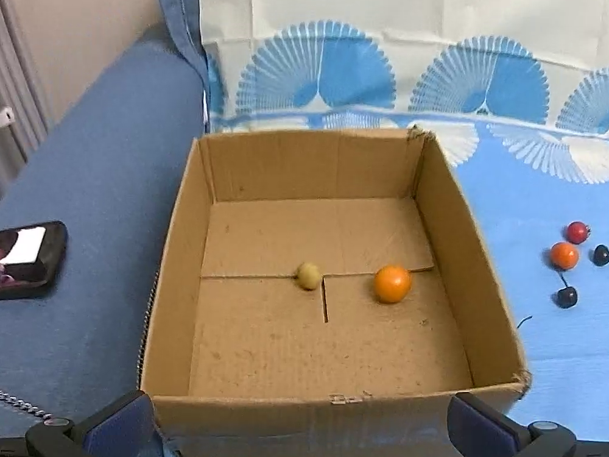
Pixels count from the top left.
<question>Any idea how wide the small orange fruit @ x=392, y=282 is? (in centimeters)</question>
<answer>~4 cm</answer>
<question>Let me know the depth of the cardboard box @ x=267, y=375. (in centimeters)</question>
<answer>~42 cm</answer>
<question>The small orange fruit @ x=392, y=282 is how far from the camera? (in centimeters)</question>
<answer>~46 cm</answer>
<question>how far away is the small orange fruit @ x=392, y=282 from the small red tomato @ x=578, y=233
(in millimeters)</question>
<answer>~315 mm</answer>
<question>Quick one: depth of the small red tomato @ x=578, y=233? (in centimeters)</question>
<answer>~55 cm</answer>
